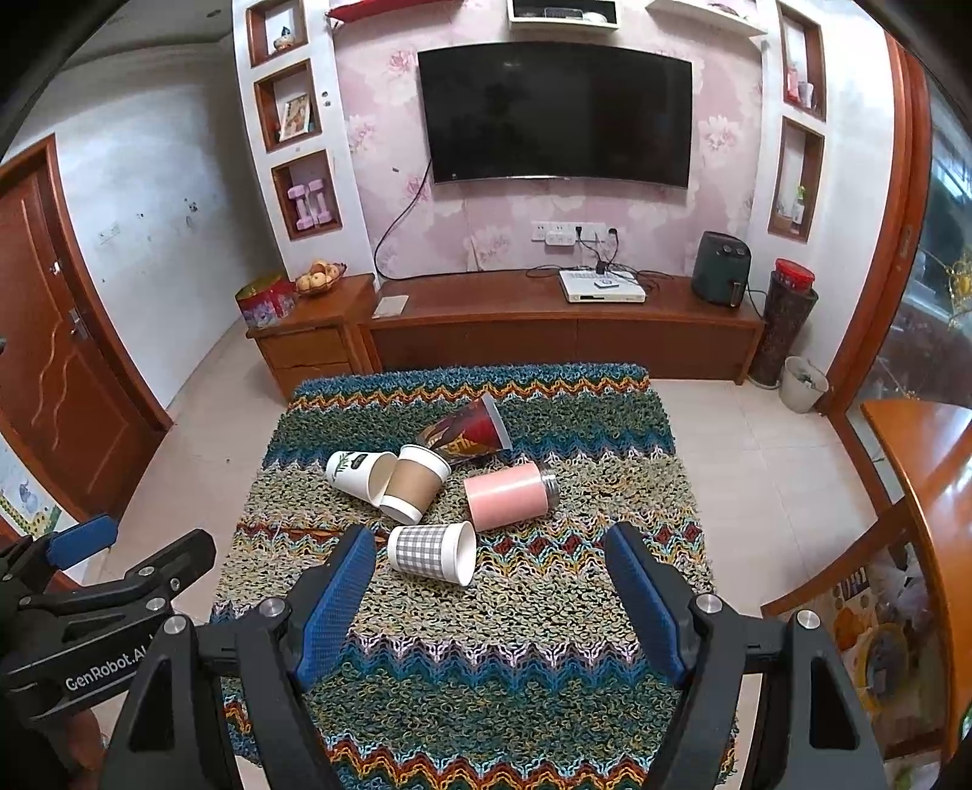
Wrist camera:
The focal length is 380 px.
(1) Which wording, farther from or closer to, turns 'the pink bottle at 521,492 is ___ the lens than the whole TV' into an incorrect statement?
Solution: Farther from
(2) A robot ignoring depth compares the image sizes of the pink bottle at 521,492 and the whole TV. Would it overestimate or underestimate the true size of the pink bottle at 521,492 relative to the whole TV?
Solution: Overestimate
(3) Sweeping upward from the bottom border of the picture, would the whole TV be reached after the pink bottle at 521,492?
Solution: Yes
